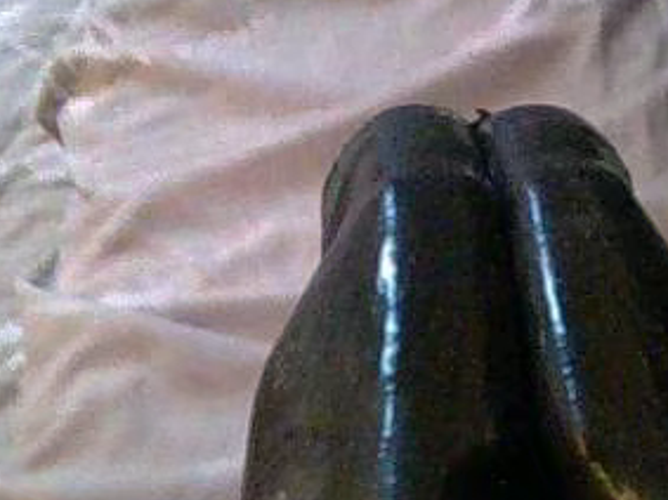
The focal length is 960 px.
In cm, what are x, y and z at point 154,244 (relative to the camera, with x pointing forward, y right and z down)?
(42.7, -7.7, -0.3)

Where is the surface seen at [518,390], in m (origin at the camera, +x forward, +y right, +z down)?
(0.062, 0.012, 0.009)

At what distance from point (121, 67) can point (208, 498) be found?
0.993 ft

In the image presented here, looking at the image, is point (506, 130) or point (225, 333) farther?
point (225, 333)

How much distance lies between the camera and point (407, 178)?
75mm

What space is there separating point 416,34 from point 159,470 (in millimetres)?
262

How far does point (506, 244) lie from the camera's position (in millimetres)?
72

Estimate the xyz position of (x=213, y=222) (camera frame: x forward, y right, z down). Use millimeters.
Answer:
(424, -52, -13)

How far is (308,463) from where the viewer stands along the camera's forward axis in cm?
6.2

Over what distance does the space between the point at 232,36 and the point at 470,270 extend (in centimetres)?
49.1

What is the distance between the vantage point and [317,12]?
53.2cm

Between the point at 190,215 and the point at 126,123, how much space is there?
10.5 cm

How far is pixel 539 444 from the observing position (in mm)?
62

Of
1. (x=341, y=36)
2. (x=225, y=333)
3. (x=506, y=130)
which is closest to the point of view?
(x=506, y=130)

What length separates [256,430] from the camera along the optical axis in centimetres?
6.9

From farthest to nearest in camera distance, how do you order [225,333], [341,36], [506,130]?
[341,36], [225,333], [506,130]

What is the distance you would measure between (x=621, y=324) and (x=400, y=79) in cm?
40.2

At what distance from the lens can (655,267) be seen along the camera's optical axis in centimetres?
6.6

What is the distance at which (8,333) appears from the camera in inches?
22.12

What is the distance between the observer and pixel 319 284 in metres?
0.074

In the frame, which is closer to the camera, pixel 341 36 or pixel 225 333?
pixel 225 333

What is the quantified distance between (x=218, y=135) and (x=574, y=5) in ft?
0.615
